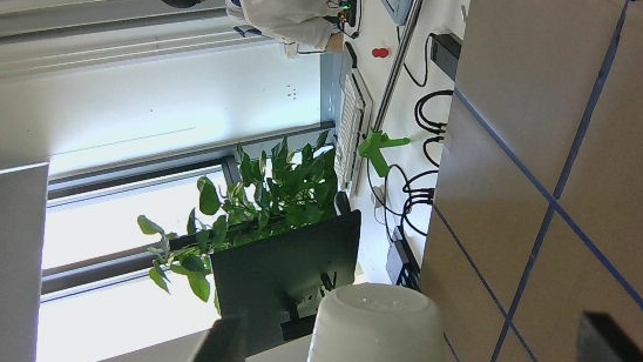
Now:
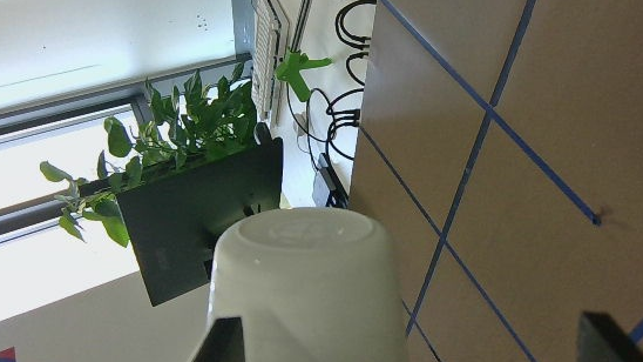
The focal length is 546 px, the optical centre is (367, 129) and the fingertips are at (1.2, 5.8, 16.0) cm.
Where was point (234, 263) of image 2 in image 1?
[332, 324]
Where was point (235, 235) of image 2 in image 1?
[334, 300]
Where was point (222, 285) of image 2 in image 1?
[320, 342]
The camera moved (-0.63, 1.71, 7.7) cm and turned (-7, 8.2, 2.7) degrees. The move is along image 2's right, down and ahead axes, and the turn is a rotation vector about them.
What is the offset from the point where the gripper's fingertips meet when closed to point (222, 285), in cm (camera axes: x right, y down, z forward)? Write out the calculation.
In image 1: (320, 342)
Lens distortion: small
With the camera's turn undone = (320, 342) rotated by (7, -8.2, -2.7) degrees = (252, 276)
Disparity in x = 252 - 222 = 30 px
Pixels from centre = 252 - 367 = -115 px
Depth = (focal length * move right - pixels from centre * move ahead) / disparity = (546 * (-0.63) - (-115) * 7.7) / 30 = (-343.98 - (-885.5)) / 30 = 541.52 / 30 = 18.1 cm
Right of the camera = (x - centre x) * depth / focal length = (222 - 367) * 18.1 / 546 = -4.8 cm
Down from the camera = (y - centre y) * depth / focal length = (285 - 129) * 18.1 / 546 = 5.2 cm
From the fingertips = (right, down, depth) - fingertips = (-4.8, 5.2, 18.1) - (1.2, 5.8, 16.0) = (-6.0, -0.6, 2.1) cm
Between the fingers? no
